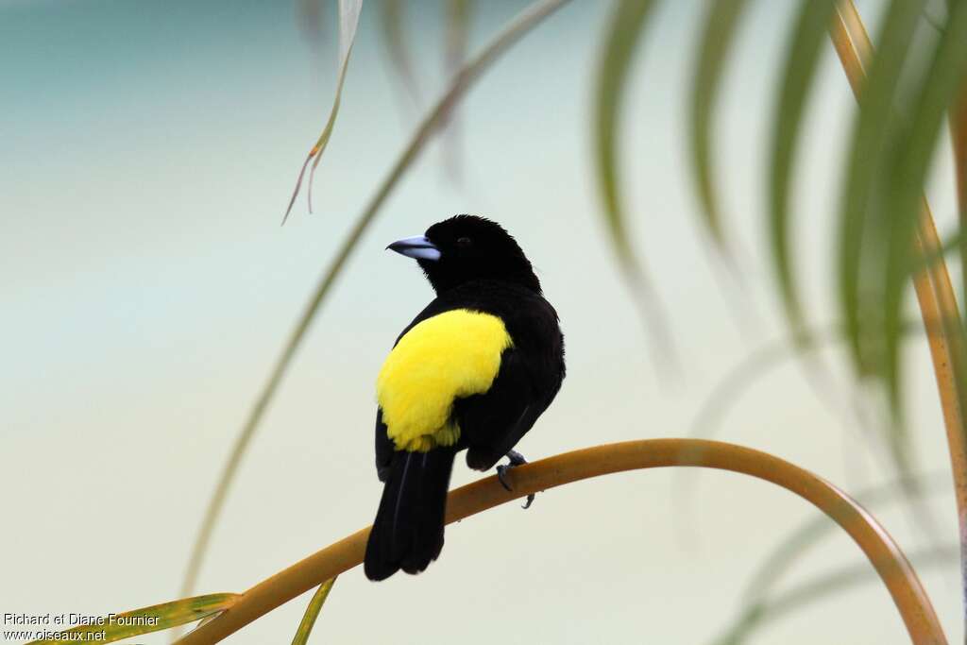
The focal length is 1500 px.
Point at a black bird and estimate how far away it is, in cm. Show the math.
Position in the image: (457, 383)
Edge pixels: (391, 574), (507, 232)
Span in the image = √((507 − 391)² + (574 − 232)²) = 361 px
Actual span ≈ 15.5 cm
Distance from the camera = focal length × actual span ÷ span in the image = 1500 × 15.5 ÷ 361 = 64.4 cm
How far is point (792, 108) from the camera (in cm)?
33.3
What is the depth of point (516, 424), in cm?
63.2
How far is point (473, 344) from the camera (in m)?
0.651
